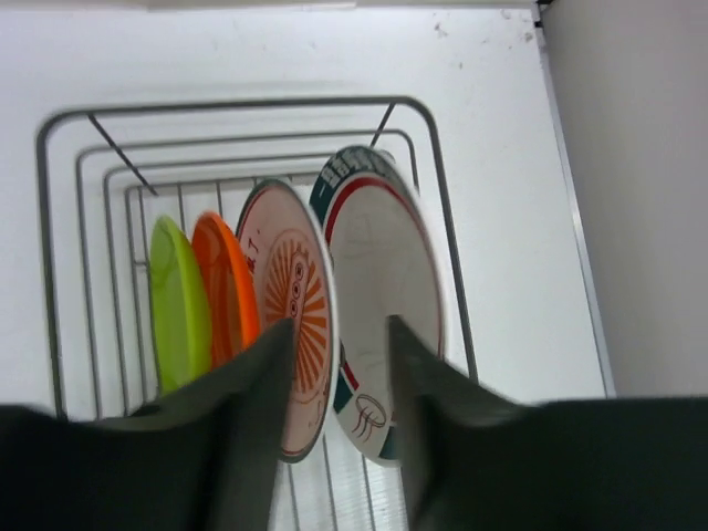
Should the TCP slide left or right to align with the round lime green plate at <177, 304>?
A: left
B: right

A

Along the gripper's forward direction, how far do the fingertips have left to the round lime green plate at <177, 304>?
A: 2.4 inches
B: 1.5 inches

A

